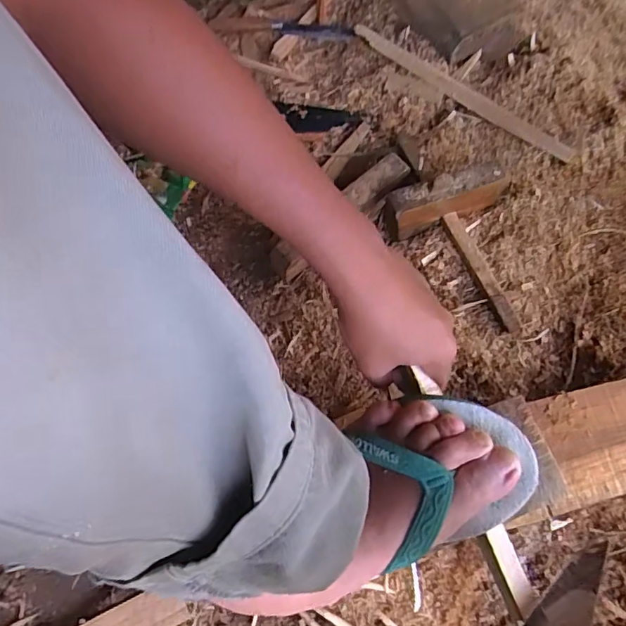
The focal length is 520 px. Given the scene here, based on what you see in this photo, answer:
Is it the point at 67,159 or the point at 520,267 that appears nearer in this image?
the point at 67,159

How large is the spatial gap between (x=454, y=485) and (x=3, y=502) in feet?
0.86

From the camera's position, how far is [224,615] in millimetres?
475

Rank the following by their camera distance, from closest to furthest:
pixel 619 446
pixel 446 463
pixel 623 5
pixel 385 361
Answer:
1. pixel 446 463
2. pixel 385 361
3. pixel 619 446
4. pixel 623 5

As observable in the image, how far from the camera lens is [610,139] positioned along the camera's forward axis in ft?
2.04

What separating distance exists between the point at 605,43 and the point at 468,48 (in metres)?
0.21

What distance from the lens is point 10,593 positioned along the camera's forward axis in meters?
0.48

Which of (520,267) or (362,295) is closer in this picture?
(362,295)

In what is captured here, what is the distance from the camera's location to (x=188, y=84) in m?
0.27

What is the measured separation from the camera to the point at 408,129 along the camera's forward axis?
653 mm

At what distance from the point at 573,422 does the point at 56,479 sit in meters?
0.42

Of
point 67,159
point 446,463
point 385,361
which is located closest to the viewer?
point 67,159

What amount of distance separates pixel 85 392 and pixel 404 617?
0.41 meters

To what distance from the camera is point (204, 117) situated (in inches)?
10.89

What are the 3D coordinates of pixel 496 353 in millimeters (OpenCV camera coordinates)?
(189, 42, 534)

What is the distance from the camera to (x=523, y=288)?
561mm

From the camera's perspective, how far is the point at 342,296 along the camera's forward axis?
1.134 feet

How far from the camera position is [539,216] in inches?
23.06

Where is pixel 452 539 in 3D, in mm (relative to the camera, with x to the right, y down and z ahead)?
(92, 150, 342)

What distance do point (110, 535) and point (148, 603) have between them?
33.8cm

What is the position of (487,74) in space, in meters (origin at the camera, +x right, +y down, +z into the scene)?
(0.226, -0.309, 0.671)

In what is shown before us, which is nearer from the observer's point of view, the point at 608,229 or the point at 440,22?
the point at 608,229
